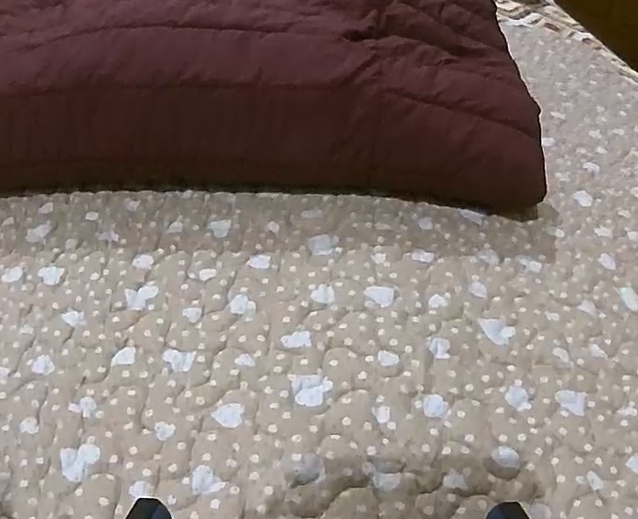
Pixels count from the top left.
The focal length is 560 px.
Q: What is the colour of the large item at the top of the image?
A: Maroon
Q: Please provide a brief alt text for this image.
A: Folded maroon quilted item on patterned fabric
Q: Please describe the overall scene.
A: A folded, maroon quilted item rests on a beige quilted covering patterned with pale dots and larger whitish shapes. Two dark tips, apparently belonging to the gripper, are visible at the bottom edge. Part of a brown area appears in the upper right corner.
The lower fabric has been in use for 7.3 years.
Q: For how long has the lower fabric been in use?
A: The lower fabric has been in use for 7.3 years.
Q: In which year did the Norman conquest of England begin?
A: The Norman conquest of England began in 1066.
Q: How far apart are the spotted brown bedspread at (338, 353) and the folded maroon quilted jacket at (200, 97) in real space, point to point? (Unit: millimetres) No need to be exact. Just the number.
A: 164
